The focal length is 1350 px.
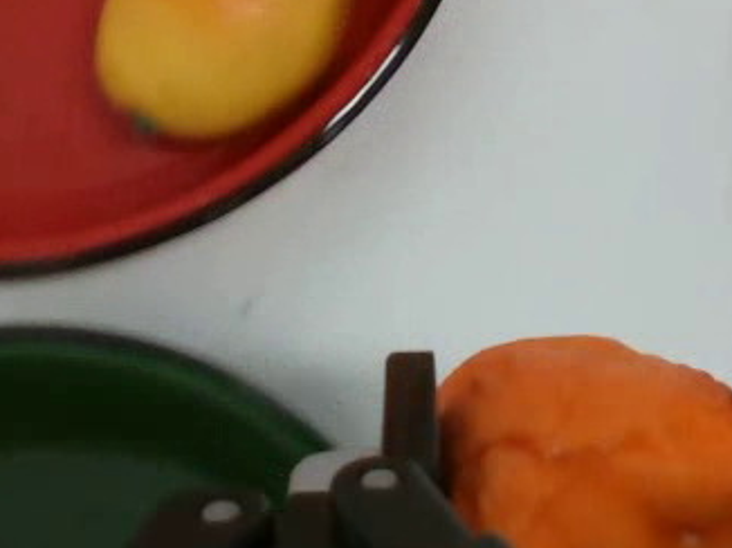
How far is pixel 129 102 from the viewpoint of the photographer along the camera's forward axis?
321 millimetres

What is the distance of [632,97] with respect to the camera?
34.5 centimetres

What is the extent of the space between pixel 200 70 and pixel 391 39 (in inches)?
1.78

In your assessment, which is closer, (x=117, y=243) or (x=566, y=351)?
(x=566, y=351)

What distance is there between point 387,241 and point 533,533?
0.18 metres

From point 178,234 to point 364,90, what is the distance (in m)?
0.06

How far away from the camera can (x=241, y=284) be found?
345mm

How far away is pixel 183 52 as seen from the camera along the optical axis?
12.37 inches

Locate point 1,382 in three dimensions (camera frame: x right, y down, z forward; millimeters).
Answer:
(-88, 26, 331)

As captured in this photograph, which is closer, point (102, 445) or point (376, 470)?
point (376, 470)

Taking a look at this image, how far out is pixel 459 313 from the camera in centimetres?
33.9

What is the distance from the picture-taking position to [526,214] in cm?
34.1

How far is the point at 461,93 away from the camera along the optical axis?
0.35 metres

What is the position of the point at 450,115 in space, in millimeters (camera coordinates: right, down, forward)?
(22, -41, 348)

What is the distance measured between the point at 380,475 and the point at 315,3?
19.7cm

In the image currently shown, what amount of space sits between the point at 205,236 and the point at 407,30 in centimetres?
7.5

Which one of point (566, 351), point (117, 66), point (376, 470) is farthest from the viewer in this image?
point (117, 66)

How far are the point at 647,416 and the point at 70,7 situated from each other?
234 millimetres

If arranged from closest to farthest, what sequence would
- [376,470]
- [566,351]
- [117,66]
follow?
[376,470] → [566,351] → [117,66]

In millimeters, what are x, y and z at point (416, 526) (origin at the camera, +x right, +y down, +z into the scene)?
(5, 24, 129)

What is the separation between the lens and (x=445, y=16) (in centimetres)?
35.3

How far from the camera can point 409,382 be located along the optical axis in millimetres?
181

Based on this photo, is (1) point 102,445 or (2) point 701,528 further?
(1) point 102,445
